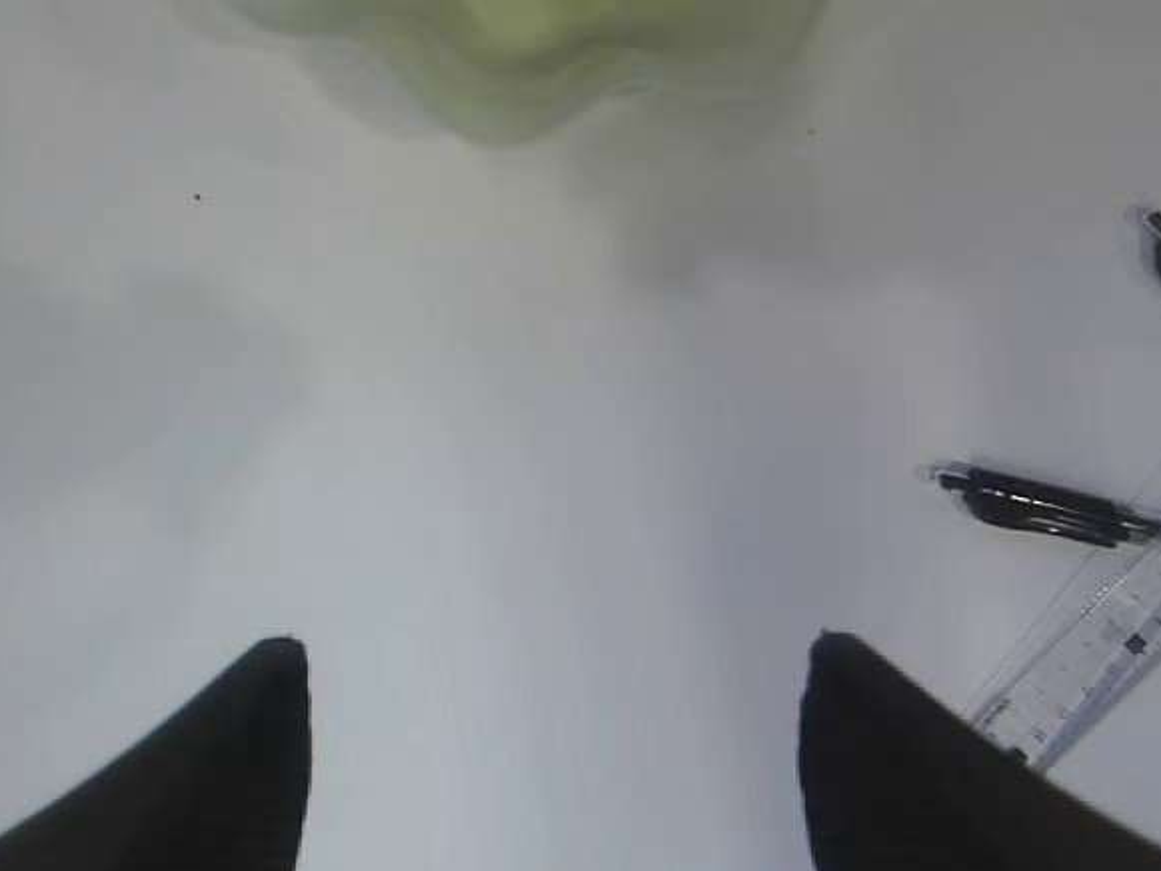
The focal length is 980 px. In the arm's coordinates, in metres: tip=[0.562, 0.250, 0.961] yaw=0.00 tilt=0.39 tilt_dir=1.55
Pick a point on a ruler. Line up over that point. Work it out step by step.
Ruler: at (1110, 644)
Where the gripper would land: (540, 558)
Offset right in the picture: about 0.177 m
Offset up in the picture: about -0.025 m
Picture right, in the arm's axes = (cos(yaw), sin(yaw)) = (cos(0.00), sin(0.00)) = (1.000, 0.000)
Picture up, in the arm's axes = (-sin(yaw), cos(yaw)) = (0.000, 1.000)
Move = offset right * picture right + offset up * picture up = 0.177 * (1.000, 0.000) + (-0.025) * (0.000, 1.000) = (0.177, -0.025) m
Target = tip + move = (0.562, 0.250) + (0.177, -0.025) = (0.739, 0.225) m
Length of the move = sqrt(0.177^2 + (-0.025)^2) = 0.179 m
Lined up to begin with (within 0.02 m)? 0.179 >= 0.02, so no
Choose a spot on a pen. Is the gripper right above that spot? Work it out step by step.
Pen: at (1004, 500)
Where the gripper would land: (540, 558)
Offset right in the picture: about 0.142 m
Offset up in the picture: about 0.020 m
Picture right, in the arm's axes = (cos(yaw), sin(yaw)) = (cos(0.00), sin(0.00)) = (1.000, 0.000)
Picture up, in the arm's axes = (-sin(yaw), cos(yaw)) = (0.000, 1.000)
Move = offset right * picture right + offset up * picture up = 0.142 * (1.000, 0.000) + 0.020 * (0.000, 1.000) = (0.142, 0.020) m
Target = tip + move = (0.562, 0.250) + (0.142, 0.020) = (0.704, 0.270) m
Length of the move = sqrt(0.142^2 + 0.020^2) = 0.143 m
Lined up (within 0.02 m)? 0.143 >= 0.02, so no
